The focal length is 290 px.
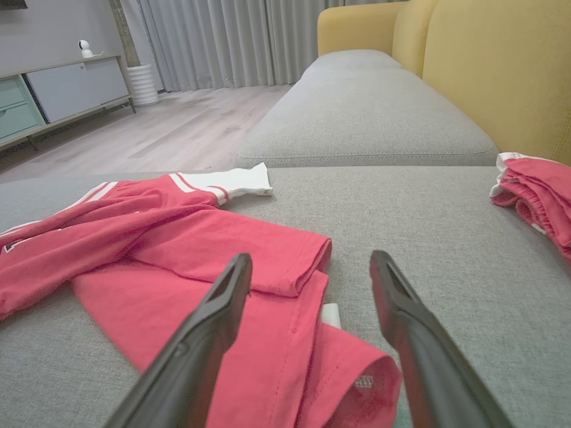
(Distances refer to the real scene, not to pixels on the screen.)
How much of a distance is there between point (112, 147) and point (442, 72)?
1974 millimetres

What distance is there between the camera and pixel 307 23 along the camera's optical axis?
10.729 feet

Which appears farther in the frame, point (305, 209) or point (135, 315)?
point (305, 209)

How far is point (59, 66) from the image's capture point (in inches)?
85.79

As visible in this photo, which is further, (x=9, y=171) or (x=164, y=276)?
(x=9, y=171)

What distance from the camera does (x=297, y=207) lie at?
30.4cm

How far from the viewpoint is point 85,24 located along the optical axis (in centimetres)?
279.2

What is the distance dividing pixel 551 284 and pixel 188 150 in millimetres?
1837

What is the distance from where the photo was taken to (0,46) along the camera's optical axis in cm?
210.4

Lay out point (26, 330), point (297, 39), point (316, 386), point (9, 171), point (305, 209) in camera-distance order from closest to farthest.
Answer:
point (316, 386)
point (26, 330)
point (305, 209)
point (9, 171)
point (297, 39)

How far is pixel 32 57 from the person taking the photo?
2.325m

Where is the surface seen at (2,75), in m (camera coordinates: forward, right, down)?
(1.819, -1.674, -0.821)

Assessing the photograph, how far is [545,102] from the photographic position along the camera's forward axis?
456mm

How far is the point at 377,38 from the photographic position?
2.399m

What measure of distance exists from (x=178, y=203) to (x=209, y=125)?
2.117m

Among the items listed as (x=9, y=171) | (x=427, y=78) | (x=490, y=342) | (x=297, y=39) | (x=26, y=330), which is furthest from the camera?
(x=297, y=39)

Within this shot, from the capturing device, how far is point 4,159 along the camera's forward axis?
210.9cm

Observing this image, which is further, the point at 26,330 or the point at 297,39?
the point at 297,39

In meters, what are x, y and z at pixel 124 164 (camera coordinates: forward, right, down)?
(1.697, -0.889, -0.268)

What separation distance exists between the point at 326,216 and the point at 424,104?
60.1cm

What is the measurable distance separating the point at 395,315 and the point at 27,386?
22.8cm

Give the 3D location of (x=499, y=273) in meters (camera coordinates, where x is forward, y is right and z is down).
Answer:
(0.202, 0.159, 0.044)
